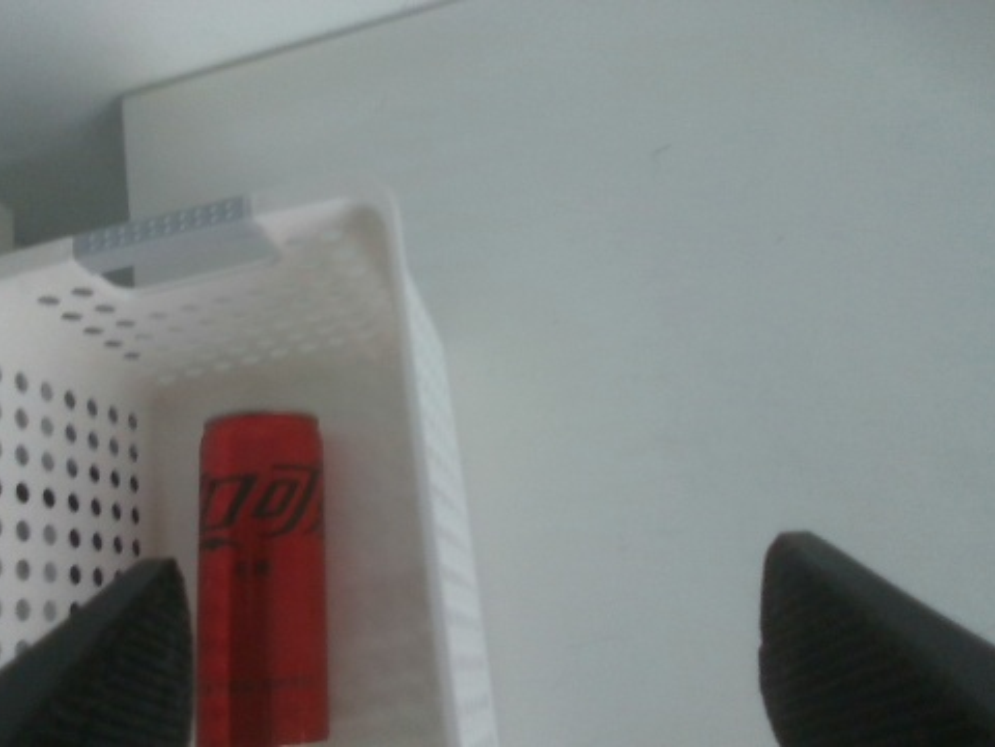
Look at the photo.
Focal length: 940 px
How much reach is still needed along the approach axis to get level with the slim red can at (x=260, y=571)?
[1] 23.8 centimeters [2] 9.3 centimeters [3] 14.9 centimeters [4] 5.8 centimeters
Answer: [1]
How far do I need to slide sideways to line up with the slim red can at (x=260, y=571)?
[1] left 8.6 centimeters [2] right 8.6 centimeters
Answer: [1]
